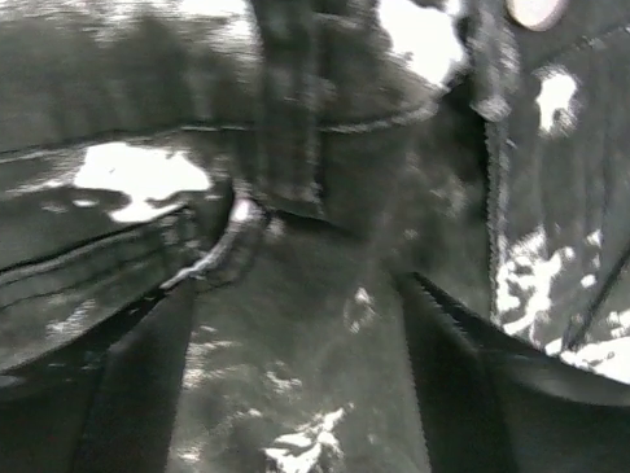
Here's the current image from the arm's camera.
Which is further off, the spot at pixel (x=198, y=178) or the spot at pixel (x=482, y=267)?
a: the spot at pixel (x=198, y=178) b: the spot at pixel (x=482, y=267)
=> b
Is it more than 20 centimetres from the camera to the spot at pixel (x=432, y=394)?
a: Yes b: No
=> b
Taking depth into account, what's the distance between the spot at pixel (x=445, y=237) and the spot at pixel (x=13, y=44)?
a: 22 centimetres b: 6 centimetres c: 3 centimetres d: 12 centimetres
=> d
